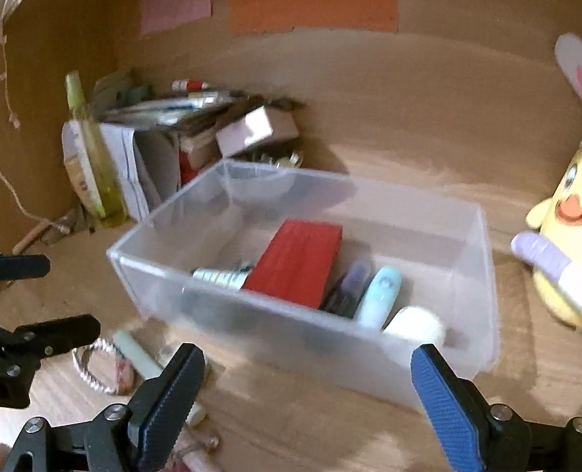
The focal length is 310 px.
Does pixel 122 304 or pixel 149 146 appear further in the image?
pixel 149 146

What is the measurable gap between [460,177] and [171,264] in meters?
0.324

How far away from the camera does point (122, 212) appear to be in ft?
1.300

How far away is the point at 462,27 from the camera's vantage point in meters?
0.230

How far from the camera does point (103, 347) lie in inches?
8.92

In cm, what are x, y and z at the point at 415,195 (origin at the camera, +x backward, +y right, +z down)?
(-25.4, 10.7, -3.7)

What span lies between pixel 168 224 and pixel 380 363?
204 millimetres

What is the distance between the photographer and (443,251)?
0.270 m

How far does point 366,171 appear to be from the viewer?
1.239ft

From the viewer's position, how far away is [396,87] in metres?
0.305

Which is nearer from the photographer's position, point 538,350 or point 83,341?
point 83,341

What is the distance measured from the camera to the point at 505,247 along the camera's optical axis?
0.302 m

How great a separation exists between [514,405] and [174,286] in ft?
0.842

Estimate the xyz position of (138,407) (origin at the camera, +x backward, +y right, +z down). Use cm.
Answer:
(-6.8, -4.2, 4.5)

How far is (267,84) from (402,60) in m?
0.174

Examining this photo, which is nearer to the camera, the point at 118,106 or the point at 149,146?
the point at 149,146

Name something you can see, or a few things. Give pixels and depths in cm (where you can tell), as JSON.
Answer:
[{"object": "red case", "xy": [299, 256], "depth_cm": 25.7}, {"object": "light blue tube", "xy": [379, 297], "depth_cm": 23.4}, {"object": "clear plastic box", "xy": [387, 365]}, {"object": "white roll", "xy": [414, 324], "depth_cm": 18.7}]

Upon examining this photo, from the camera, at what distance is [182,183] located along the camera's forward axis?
38.0cm
